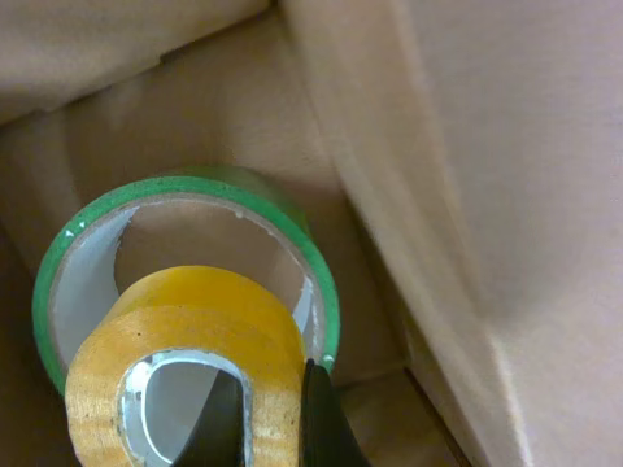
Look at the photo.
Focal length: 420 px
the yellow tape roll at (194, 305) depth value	8 cm
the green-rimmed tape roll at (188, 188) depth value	11 cm
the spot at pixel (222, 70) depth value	15 cm
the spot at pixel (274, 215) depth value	11 cm
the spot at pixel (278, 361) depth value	8 cm
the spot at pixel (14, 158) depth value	15 cm
